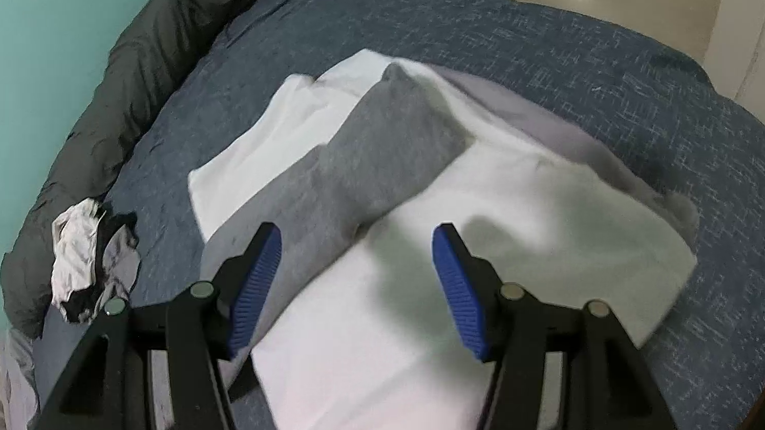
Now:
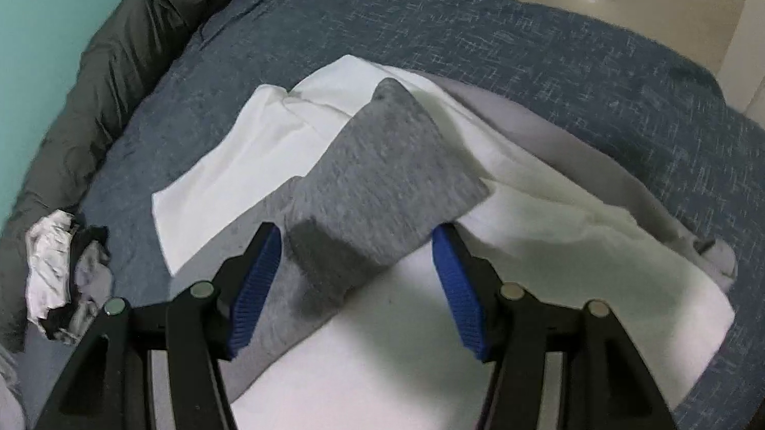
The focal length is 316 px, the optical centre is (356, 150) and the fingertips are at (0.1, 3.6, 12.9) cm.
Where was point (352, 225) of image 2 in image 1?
[364, 173]
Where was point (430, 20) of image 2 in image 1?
[438, 20]
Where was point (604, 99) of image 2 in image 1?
[588, 84]
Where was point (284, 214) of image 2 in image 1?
[311, 172]
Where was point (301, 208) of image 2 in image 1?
[325, 164]
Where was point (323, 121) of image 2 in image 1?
[343, 101]
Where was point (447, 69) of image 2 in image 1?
[451, 62]
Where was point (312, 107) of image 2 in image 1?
[333, 91]
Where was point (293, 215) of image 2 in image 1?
[319, 171]
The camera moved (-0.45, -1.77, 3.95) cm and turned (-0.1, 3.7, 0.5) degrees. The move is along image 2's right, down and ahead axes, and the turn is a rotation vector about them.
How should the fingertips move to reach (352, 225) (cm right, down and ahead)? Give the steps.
Match in image 1: (364, 173)
Lens distortion: small
Corrected for the turn = (364, 173) rotated by (0.1, -3.7, -0.5) degrees = (344, 172)
Disparity in y = 172 - 225 = -53 px
Pixels from centre = 172 - 150 = 22 px
Depth = (focal length * move down - pixels from centre * move ahead) / disparity = (316 * (-1.77) - 22 * 3.95) / (-53) = (-559.32 - 86.9) / (-53) = -646.22 / (-53) = 12.2 cm
Right of the camera = (x - centre x) * depth / focal length = (352 - 356) * 12.2 / 316 = -0.2 cm
Down from the camera = (y - centre y) * depth / focal length = (225 - 150) * 12.2 / 316 = 2.9 cm
Offset = (right, down, depth) - fingertips = (-0.2, 2.9, 12.2) - (0.1, 3.6, 12.9) = (-0.3, -0.7, -0.7) cm
Would the fingertips close on that exact spot? yes
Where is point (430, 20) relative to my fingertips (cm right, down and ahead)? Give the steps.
Match in image 1: (438, 20)
Lens distortion: too large to triangulate
Depth by eye ~ 30.7 cm
Right of the camera ~ 7.8 cm
Down from the camera ~ -13.7 cm
Offset = (right, down, depth) - fingertips = (7.8, -13.7, 30.7) - (0.1, 3.6, 12.9) = (7.7, -17.3, 17.8) cm
Would the fingertips close on that exact spot? no
